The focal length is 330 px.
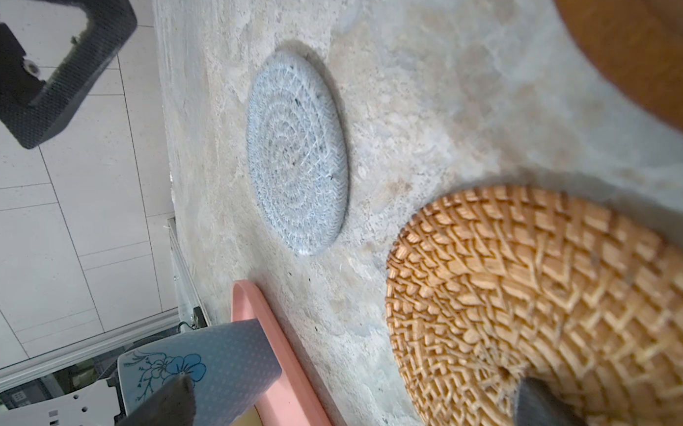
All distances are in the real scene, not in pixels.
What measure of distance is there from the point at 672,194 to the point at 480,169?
0.041m

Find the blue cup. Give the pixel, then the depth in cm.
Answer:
(197, 365), 24.1 cm

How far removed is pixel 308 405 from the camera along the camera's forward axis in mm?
221

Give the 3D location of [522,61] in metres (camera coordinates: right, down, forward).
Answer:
(0.045, -0.035, 0.081)

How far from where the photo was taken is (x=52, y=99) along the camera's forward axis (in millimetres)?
149

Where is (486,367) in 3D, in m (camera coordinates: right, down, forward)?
(0.045, 0.045, 0.103)

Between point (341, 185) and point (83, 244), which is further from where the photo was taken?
point (83, 244)

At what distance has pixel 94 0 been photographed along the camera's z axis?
0.127m

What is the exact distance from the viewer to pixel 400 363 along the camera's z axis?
139 mm

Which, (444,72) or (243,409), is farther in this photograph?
(243,409)

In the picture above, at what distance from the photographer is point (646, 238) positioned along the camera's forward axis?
0.218 ft

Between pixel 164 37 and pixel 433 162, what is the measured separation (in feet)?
1.387

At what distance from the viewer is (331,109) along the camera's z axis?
146mm

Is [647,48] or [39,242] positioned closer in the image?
[647,48]

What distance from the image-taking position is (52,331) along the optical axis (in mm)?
709

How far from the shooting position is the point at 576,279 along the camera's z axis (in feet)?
0.254

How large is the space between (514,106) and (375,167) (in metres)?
0.060

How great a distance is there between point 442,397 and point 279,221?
132 mm
